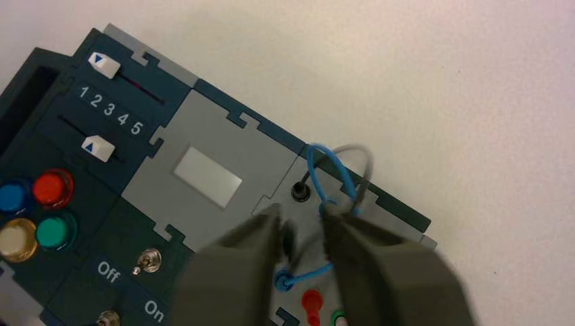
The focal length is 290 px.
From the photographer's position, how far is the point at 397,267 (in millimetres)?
74

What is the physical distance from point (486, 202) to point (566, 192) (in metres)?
0.07

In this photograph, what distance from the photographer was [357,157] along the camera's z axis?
28.4 centimetres

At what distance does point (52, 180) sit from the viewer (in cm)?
21.9

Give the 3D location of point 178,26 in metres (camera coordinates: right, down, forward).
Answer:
(-0.121, -0.159, 0.331)

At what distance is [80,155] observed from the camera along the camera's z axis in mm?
228

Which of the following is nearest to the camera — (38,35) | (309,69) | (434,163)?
(434,163)

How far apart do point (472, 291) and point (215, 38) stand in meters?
0.36

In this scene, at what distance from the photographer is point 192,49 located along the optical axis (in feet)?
1.06

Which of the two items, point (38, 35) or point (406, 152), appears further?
point (38, 35)

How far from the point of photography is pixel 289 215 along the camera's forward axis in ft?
0.66

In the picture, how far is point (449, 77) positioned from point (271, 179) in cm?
21.2

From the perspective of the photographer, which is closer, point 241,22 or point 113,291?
point 113,291

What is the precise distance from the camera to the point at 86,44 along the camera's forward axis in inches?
9.47

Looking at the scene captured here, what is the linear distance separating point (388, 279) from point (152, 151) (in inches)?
7.85

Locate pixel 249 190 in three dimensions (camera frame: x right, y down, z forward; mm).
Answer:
(-24, 19, 207)

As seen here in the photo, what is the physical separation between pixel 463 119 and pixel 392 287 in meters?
0.26

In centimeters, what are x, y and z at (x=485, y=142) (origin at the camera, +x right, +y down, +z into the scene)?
(19.1, -2.0, 27.0)

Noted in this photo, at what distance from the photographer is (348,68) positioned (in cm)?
29.8

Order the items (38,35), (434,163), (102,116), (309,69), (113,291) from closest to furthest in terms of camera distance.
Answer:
1. (113,291)
2. (102,116)
3. (434,163)
4. (309,69)
5. (38,35)

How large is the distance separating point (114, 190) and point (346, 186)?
0.17 m

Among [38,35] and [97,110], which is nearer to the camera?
[97,110]

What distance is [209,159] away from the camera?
0.702 ft
